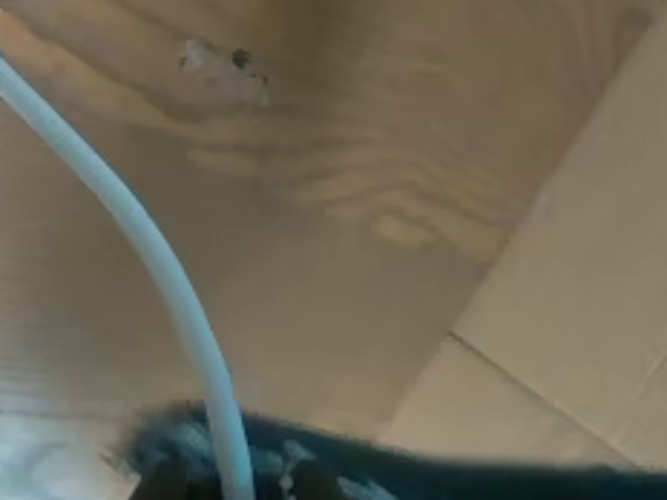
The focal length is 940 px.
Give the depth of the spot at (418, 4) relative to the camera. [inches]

22 inches

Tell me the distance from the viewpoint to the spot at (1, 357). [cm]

44 centimeters

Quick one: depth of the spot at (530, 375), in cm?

87 centimeters

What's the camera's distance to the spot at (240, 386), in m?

0.65 meters

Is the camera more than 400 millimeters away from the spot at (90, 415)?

Yes

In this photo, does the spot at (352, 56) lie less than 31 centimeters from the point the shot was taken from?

No

